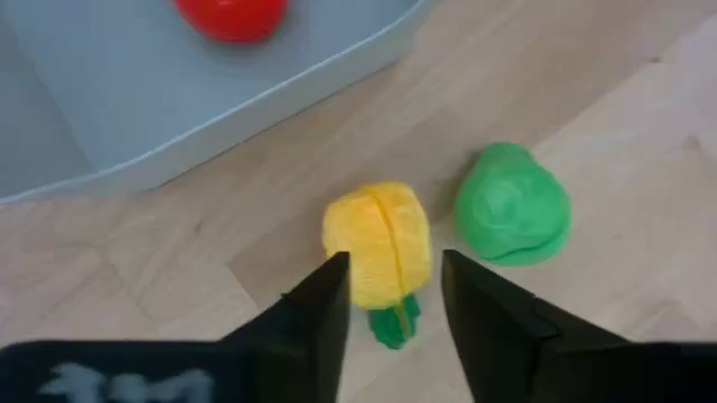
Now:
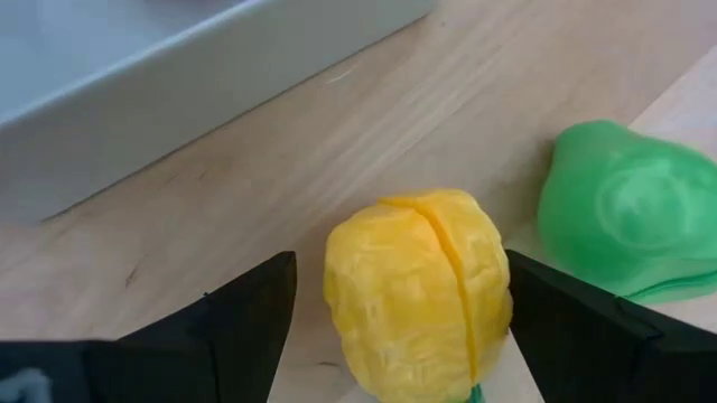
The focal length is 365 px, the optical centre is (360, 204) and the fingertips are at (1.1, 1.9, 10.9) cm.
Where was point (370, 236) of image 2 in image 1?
[346, 210]
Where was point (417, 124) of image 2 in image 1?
[383, 137]
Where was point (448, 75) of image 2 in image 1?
[408, 104]
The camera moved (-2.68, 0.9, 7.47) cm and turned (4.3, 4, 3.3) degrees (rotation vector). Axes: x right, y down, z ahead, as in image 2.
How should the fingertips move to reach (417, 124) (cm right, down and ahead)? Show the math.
Same point in image 1: (383, 137)
Lens distortion: small
With the camera's turn undone = (383, 137) rotated by (-4.3, -4, -3.3) degrees = (354, 165)
Parallax in x = 354 - 417 = -63 px
Pixels from centre = 354 - 360 = -6 px
Depth = (focal length · move right - pixels from centre · move ahead) / parallax = (365 · (-2.68) - (-6) · 7.47) / (-63) = (-978.2 - (-44.82)) / (-63) = -933.38 / (-63) = 14.8 cm
Right of the camera = (x - centre x) · depth / focal length = (417 - 360) · 14.8 / 365 = 2.3 cm
Down from the camera = (y - centre y) · depth / focal length = (124 - 204) · 14.8 / 365 = -3.2 cm
From the fingertips = (right, down, depth) - fingertips = (2.3, -3.2, 14.8) - (1.1, 1.9, 10.9) = (1.2, -5.1, 3.9) cm
Would the fingertips close on that exact spot? no
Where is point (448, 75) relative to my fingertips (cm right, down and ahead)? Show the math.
Same point in image 1: (408, 104)
Lens distortion: small
With the camera's turn undone = (408, 104) rotated by (-4.3, -4, -3.3) degrees = (377, 132)
Parallax in x = 377 - 448 = -71 px
Pixels from centre = 377 - 360 = 17 px
Depth = (focal length · move right - pixels from centre · move ahead) / parallax = (365 · (-2.68) - 17 · 7.47) / (-71) = (-978.2 - 126.99) / (-71) = -1105.19 / (-71) = 15.6 cm
Right of the camera = (x - centre x) · depth / focal length = (448 - 360) · 15.6 / 365 = 3.8 cm
Down from the camera = (y - centre y) · depth / focal length = (75 - 204) · 15.6 / 365 = -5.5 cm
From the fingertips = (right, down, depth) - fingertips = (3.8, -5.5, 15.6) - (1.1, 1.9, 10.9) = (2.7, -7.4, 4.7) cm
Would the fingertips close on that exact spot? no
